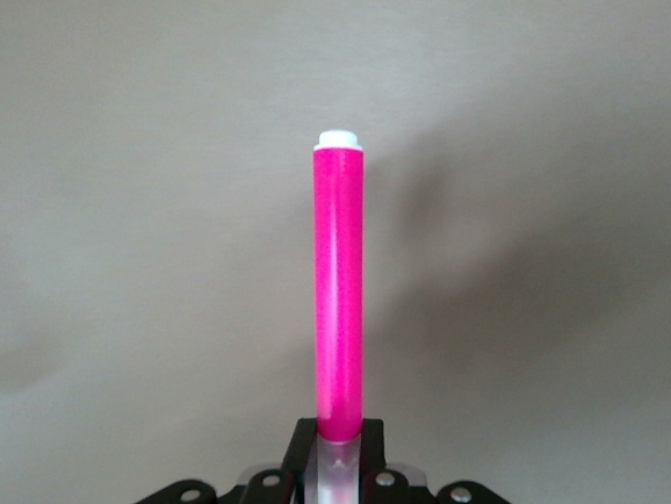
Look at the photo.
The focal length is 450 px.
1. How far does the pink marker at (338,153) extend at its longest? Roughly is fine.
Around 10 cm long.
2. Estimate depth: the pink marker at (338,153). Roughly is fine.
Maybe 13 cm.
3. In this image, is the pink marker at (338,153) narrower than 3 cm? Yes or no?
Yes
